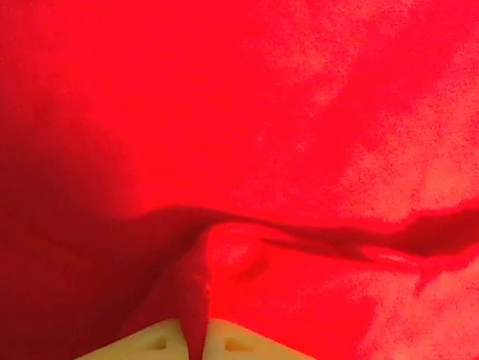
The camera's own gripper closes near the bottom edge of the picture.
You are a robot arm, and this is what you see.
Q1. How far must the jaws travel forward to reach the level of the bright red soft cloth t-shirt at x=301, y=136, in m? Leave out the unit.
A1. 0.046

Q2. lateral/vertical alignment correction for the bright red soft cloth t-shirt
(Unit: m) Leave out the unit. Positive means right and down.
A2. 0.027, -0.026

